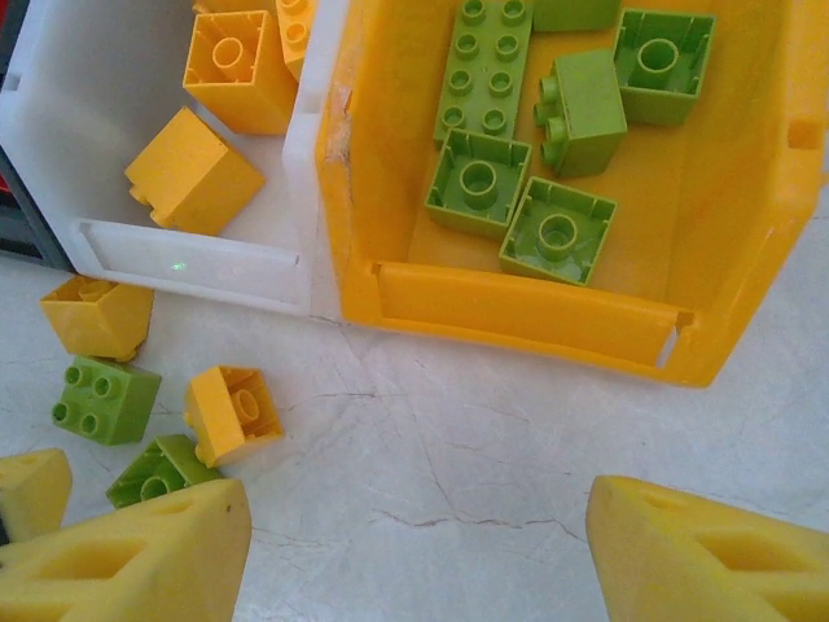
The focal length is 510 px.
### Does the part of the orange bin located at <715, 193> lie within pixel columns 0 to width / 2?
no

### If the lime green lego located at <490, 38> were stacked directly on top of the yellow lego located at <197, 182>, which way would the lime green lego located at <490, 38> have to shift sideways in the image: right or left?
left

